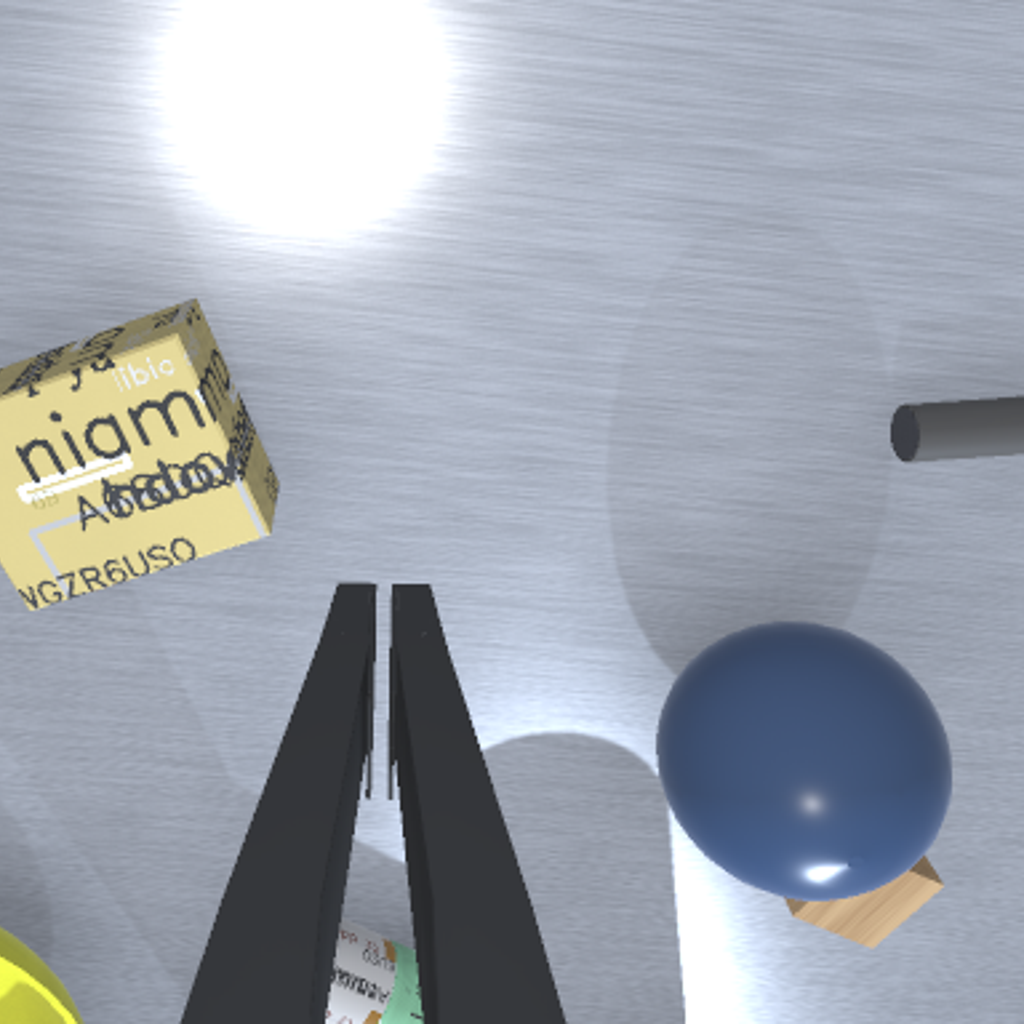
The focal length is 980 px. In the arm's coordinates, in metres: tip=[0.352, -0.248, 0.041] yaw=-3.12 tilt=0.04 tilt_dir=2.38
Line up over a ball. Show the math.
Ball: at (804, 761)
Where the gripper would land: (377, 448)
Gap right in the image ~ 0.096 m
Gap up in the image ~ -0.049 m
Image right, in the arm's axes = (cos(yaw), sin(yaw)) = (cos(-3.12), sin(-3.12)) = (-1.000, -0.022)
Image up, in the arm's axes = (-sin(yaw), cos(yaw)) = (0.022, -1.000)
Move = gap right * image right + gap up * image up = 0.096 * (-1.000, -0.022) + (-0.049) * (0.022, -1.000) = (-0.097, 0.047) m
Goal = tip + move = (0.352, -0.248) + (-0.097, 0.047) = (0.255, -0.201) m
Distance to move = sqrt((-0.097)**2 + 0.047**2) = 0.108 m
Already lined up (within 0.02 m)? 0.108 >= 0.02, so no
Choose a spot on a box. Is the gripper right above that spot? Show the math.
Box: at (108, 457)
Where the gripper would land: (377, 448)
Gap right in the image ~ -0.061 m
Gap up in the image ~ 0.010 m
Image right, in the arm's axes = (cos(yaw), sin(yaw)) = (cos(-3.12), sin(-3.12)) = (-1.000, -0.022)
Image up, in the arm's axes = (-sin(yaw), cos(yaw)) = (0.022, -1.000)
Move = gap right * image right + gap up * image up = -0.061 * (-1.000, -0.022) + 0.010 * (0.022, -1.000) = (0.061, -0.009) m
Goal = tip + move = (0.352, -0.248) + (0.061, -0.009) = (0.413, -0.257) m
Distance to move = sqrt(0.061**2 + (-0.009)**2) = 0.062 m
Lined up (within 0.02 m)? 0.062 >= 0.02, so no
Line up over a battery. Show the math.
Battery: at (972, 428)
Where the gripper would land: (377, 448)
Gap right in the image ~ 0.140 m
Gap up in the image ~ 0.014 m
Image right, in the arm's axes = (cos(yaw), sin(yaw)) = (cos(-3.12), sin(-3.12)) = (-1.000, -0.022)
Image up, in the arm's axes = (-sin(yaw), cos(yaw)) = (0.022, -1.000)
Move = gap right * image right + gap up * image up = 0.140 * (-1.000, -0.022) + 0.014 * (0.022, -1.000) = (-0.140, -0.017) m
Goal = tip + move = (0.352, -0.248) + (-0.140, -0.017) = (0.212, -0.265) m
Distance to move = sqrt((-0.140)**2 + (-0.017)**2) = 0.141 m
Already lined up (within 0.02 m)? 0.141 >= 0.02, so no
